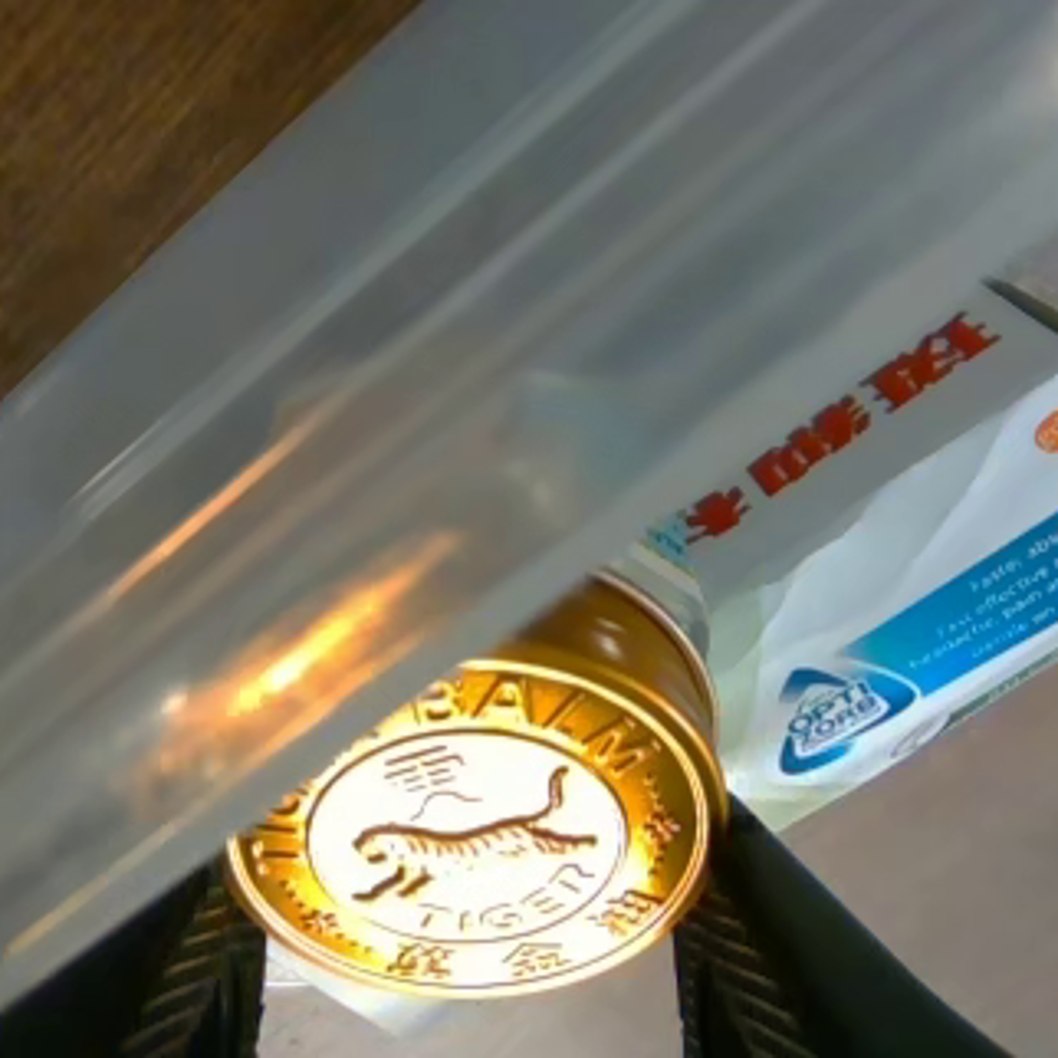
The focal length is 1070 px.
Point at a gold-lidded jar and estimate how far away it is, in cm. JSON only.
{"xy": [481, 862], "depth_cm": 8.4}
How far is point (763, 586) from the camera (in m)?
0.117
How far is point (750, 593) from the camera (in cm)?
11.7
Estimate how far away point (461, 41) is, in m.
0.116
